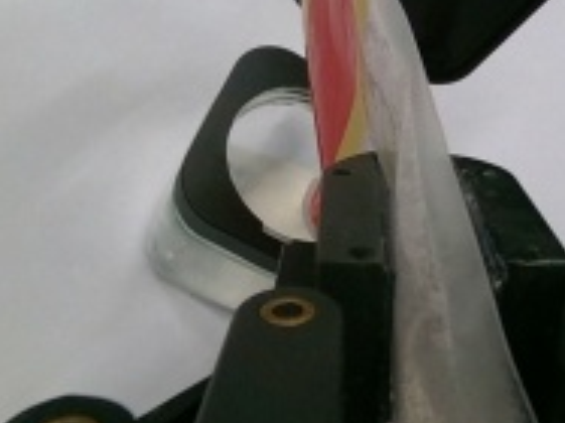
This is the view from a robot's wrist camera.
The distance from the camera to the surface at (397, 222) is 9cm.
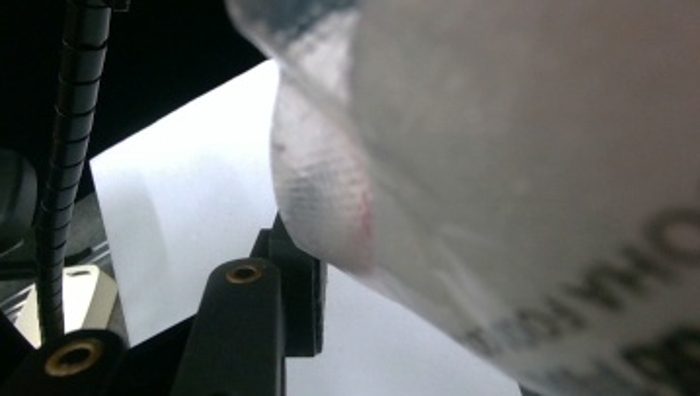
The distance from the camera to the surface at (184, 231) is 30cm.
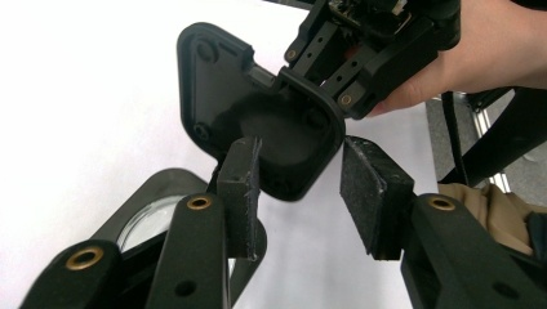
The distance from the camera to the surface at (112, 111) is 25cm.
